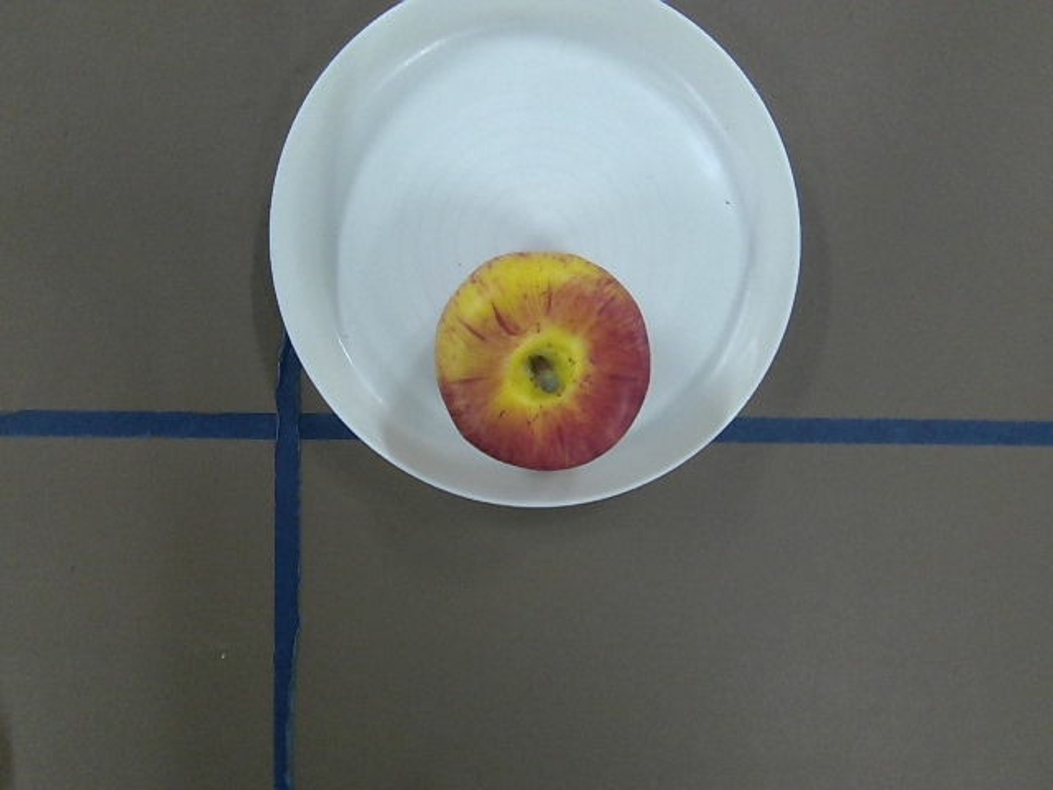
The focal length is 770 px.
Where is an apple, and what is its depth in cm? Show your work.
Pixel: (543, 349)
Edges: (542, 252), (542, 469)
Size in the image = 469 − 252 = 217 px
True size ≈ 6.7 cm
Distance from the camera = focal length × true size ÷ size in the image = 770 × 6.7 ÷ 217 = 23.8 cm
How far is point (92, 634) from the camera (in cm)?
28.4
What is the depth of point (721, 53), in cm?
27.3
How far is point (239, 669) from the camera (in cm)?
28.7
